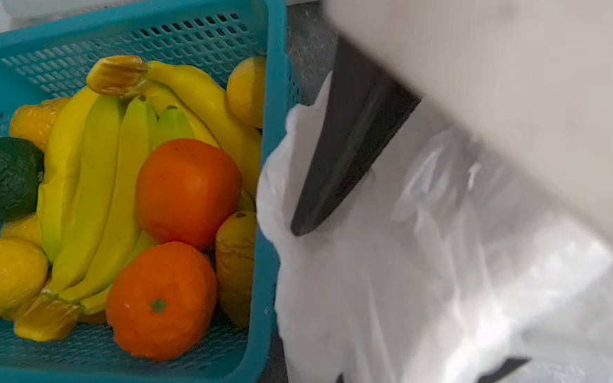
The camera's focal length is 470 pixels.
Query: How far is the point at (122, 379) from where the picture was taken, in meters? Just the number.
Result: 0.325
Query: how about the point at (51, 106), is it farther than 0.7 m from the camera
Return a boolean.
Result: false
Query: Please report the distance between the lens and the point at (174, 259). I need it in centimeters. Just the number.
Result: 33.0
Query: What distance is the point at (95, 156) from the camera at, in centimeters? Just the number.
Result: 41.9
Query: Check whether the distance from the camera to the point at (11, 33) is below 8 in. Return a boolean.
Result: false
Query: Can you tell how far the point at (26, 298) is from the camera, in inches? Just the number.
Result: 16.9
